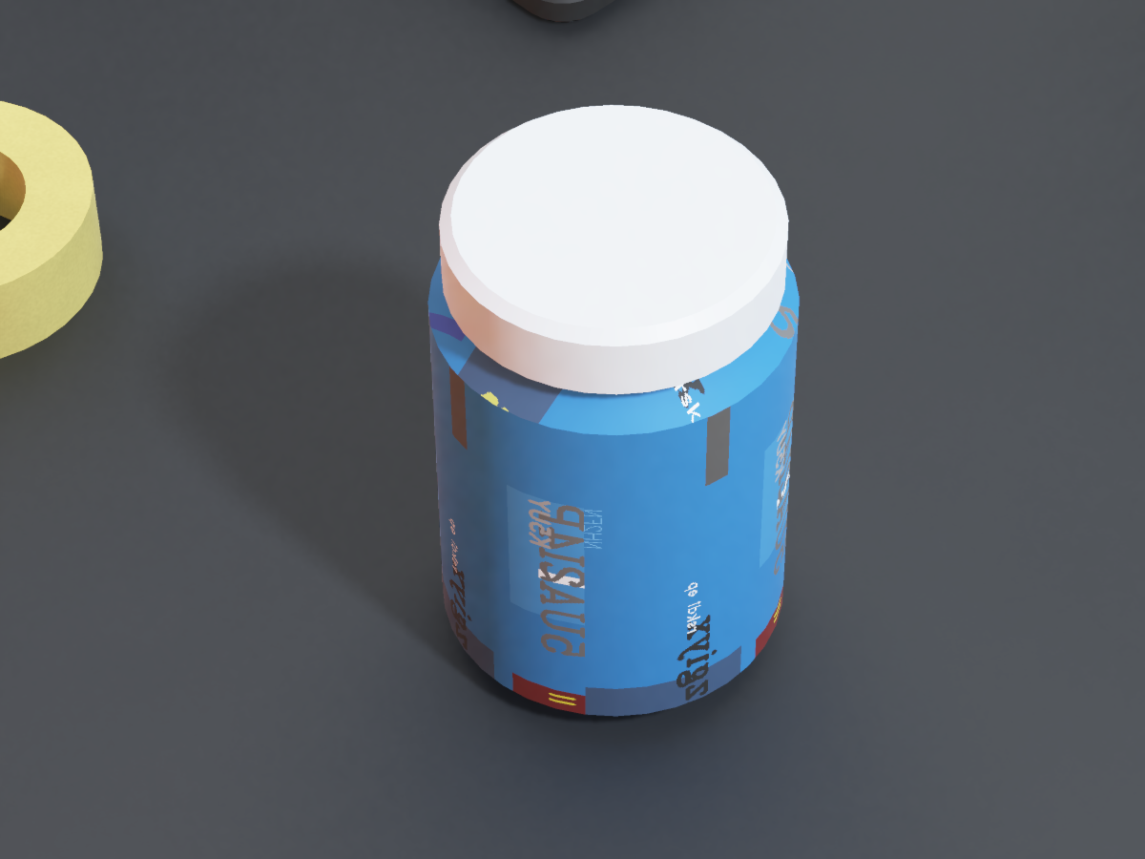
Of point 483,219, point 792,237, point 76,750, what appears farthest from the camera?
point 792,237

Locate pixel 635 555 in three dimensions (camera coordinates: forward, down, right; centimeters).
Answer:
(59.1, 2.1, 1.1)

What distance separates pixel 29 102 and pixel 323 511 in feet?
0.445

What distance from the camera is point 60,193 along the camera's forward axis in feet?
2.289

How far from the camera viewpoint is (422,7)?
76.6 centimetres

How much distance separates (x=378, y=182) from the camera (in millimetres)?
727

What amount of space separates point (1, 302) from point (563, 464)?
15.6cm

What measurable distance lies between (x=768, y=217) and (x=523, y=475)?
0.059m

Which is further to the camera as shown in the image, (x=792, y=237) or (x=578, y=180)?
(x=792, y=237)

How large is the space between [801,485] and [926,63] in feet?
0.415

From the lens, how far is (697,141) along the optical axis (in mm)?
588

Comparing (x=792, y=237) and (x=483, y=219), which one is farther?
(x=792, y=237)

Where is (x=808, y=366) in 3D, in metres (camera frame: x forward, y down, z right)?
(0.690, -0.012, 0.046)

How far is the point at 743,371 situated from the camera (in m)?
0.576

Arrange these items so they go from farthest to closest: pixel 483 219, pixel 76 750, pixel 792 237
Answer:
pixel 792 237, pixel 76 750, pixel 483 219

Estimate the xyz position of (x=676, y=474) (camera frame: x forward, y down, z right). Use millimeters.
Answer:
(579, 7, 17)

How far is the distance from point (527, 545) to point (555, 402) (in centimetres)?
3.5

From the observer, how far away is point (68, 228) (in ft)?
2.266

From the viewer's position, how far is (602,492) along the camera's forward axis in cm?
58.0

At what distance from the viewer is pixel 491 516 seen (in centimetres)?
59.6

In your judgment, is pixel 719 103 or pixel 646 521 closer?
pixel 646 521

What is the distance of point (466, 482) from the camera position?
0.597 meters
